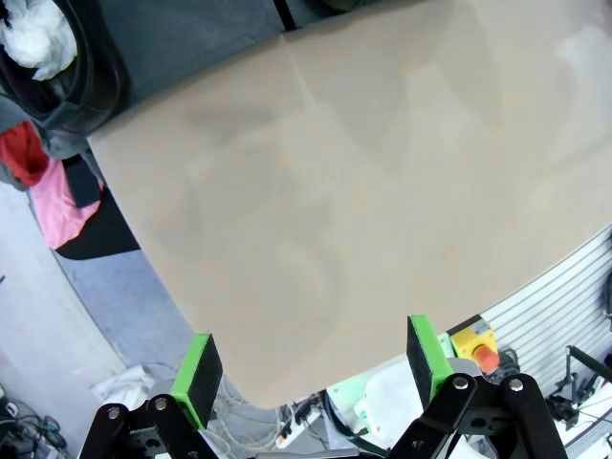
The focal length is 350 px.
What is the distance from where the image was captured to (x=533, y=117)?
353 millimetres

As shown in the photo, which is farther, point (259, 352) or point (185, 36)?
point (259, 352)

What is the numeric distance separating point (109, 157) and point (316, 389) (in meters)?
0.377

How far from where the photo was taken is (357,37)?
12.28 inches

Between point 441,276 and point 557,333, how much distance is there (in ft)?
1.687

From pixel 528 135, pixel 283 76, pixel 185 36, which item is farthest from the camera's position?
pixel 528 135

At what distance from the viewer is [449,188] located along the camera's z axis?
0.368m

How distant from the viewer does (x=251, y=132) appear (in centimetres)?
33.0

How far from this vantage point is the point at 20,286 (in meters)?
1.299

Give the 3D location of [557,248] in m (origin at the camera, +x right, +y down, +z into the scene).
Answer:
(0.359, 0.018, 0.410)

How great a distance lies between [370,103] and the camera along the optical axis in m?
0.334

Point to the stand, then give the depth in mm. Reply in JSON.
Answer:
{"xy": [68, 68], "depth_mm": 198}

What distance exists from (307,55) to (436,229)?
0.778 ft

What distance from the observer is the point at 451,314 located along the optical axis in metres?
0.416

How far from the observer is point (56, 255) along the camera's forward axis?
1276 millimetres

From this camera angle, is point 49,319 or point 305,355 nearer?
point 305,355

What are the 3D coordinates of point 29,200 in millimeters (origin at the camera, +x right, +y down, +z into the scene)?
(-1254, -158, 1195)

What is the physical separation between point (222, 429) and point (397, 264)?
161.1 centimetres
